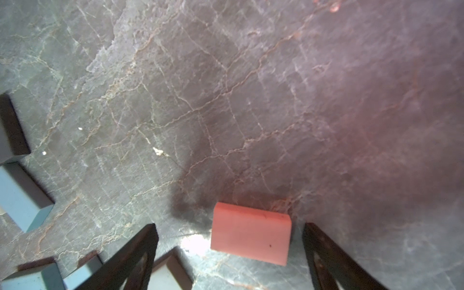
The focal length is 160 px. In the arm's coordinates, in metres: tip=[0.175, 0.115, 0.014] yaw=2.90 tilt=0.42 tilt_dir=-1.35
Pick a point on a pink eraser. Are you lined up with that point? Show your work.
Pink eraser: at (250, 233)
Spot straight below the gripper: (230, 234)
Gap right in the picture ≈ 0.012 m
Gap up in the picture ≈ 0.002 m
Picture right, in the arm's axes = (cos(yaw), sin(yaw)) = (cos(2.90), sin(2.90)) = (-0.971, 0.239)
Picture up, in the arm's axes = (-sin(yaw), cos(yaw)) = (-0.239, -0.971)
Move = gap right × picture right + gap up × picture up = 0.012 × (-0.971, 0.239) + 0.002 × (-0.239, -0.971) = (-0.012, 0.001) m
Target = tip + move = (0.175, 0.115) + (-0.012, 0.001) = (0.163, 0.116) m
Length of the move = √((-0.012)² + 0.001²) = 0.012 m
Lined up (within 0.02 m)? 0.012 < 0.02, so yes
